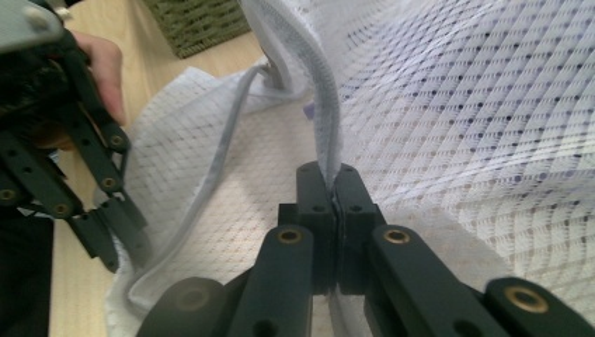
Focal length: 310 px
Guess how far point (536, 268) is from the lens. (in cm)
12.6

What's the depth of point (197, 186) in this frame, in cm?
19.9

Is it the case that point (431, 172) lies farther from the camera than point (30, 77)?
Yes

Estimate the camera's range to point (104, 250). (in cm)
15.3

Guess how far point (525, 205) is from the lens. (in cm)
15.0

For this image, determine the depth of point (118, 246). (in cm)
15.6

